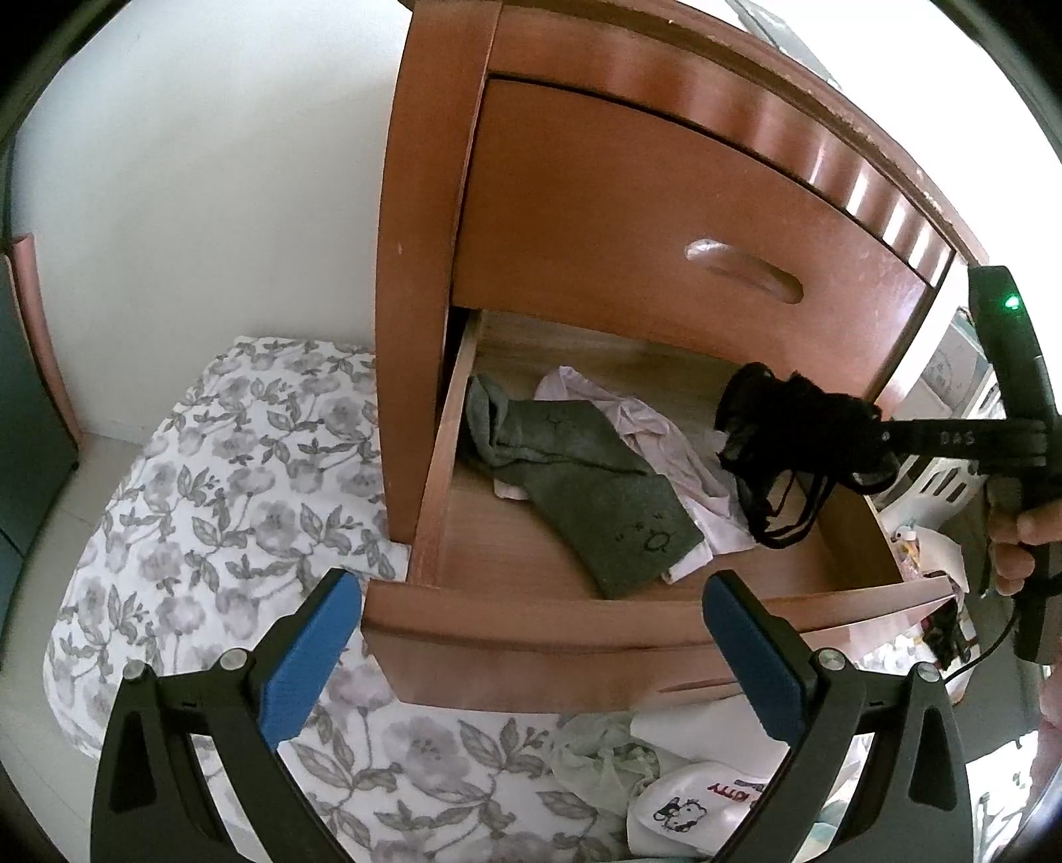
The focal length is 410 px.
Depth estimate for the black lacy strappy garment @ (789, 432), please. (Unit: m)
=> approx. 0.225 metres
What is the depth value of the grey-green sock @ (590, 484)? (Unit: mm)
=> approx. 259 millimetres
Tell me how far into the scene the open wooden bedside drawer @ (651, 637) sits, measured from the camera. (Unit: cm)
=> approx. 12.4 centimetres
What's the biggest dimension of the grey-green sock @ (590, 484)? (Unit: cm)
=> approx. 17.5 centimetres
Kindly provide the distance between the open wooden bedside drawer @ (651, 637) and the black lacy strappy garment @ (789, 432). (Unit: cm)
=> approx. 17.9 centimetres
